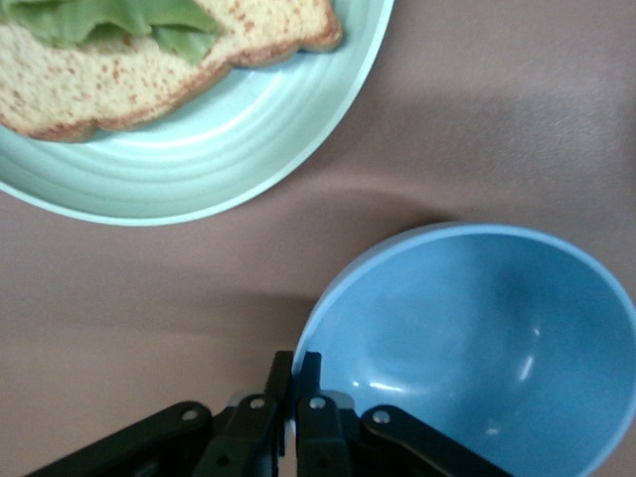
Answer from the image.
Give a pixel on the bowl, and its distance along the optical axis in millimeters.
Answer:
[477, 348], 198 mm
